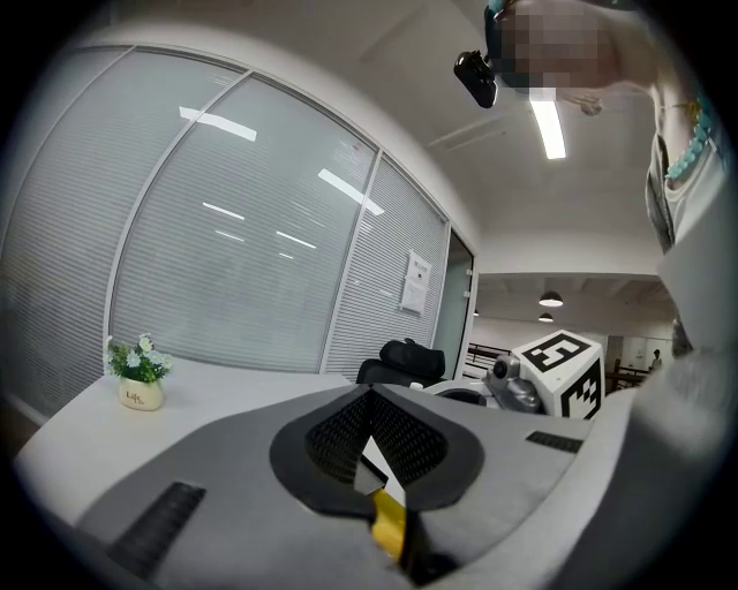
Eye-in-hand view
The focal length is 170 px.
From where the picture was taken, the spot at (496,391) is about 0.14 metres away.
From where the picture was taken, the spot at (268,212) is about 0.76 metres away.
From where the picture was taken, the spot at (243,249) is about 0.70 metres away.
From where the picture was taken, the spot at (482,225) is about 2.58 metres away.
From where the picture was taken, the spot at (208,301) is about 0.61 metres away.
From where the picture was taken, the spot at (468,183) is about 2.30 metres away.
